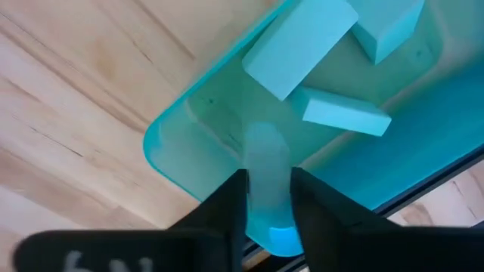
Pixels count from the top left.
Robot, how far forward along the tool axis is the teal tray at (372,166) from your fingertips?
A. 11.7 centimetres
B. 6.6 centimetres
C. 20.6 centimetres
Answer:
B
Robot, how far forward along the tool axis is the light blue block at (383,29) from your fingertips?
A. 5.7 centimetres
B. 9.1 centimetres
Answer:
A
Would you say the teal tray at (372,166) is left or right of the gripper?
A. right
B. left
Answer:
A
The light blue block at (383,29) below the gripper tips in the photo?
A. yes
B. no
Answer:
B
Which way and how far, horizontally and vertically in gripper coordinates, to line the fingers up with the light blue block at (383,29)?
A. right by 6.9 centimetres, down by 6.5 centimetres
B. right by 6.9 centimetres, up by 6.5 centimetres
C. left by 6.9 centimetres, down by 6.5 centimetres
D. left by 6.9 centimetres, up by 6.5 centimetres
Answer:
B
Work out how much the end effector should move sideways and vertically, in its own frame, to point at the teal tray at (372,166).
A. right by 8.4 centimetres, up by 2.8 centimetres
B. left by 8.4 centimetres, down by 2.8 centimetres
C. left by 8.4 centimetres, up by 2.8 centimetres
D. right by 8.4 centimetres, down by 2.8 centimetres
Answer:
D
